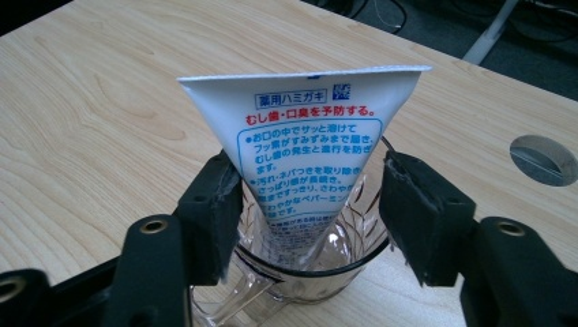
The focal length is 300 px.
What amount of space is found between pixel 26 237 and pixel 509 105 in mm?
409

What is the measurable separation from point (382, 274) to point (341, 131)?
0.146 m

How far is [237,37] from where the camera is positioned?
1.095ft

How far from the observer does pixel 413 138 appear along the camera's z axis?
0.251 meters

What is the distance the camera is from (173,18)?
1.173ft

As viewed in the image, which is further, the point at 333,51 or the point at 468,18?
the point at 468,18

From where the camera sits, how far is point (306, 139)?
0.081 m

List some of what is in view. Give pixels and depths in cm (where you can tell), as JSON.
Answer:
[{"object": "white toothpaste tube", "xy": [307, 136], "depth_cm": 8.0}, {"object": "clear glass cup", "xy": [300, 275]}]

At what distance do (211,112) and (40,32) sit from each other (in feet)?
1.355

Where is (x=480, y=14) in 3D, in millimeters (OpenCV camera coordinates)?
(936, -729, 1425)

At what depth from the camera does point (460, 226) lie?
73mm

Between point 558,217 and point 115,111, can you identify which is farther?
point 115,111

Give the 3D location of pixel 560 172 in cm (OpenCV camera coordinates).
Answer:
(22.3, 0.7, 23.9)

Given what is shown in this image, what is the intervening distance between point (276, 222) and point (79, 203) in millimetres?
202

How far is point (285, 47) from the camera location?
0.323 m

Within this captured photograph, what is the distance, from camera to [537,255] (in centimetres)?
6.0

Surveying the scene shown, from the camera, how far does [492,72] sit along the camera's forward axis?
0.292m

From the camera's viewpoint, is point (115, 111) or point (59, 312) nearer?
point (59, 312)
